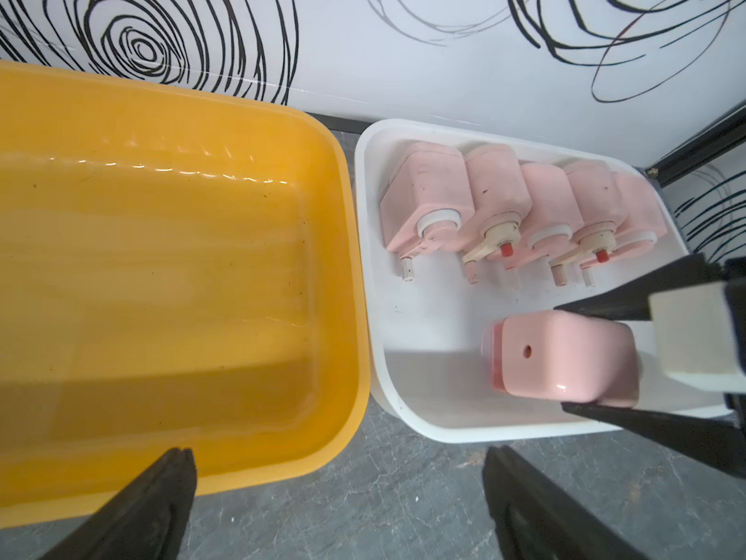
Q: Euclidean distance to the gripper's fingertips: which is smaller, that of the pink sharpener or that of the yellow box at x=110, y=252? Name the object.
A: the pink sharpener
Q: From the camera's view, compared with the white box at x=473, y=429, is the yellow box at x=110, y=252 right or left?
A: left
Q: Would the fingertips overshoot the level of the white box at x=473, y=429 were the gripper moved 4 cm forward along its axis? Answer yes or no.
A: no
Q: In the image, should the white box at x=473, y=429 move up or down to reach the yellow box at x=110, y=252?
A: up
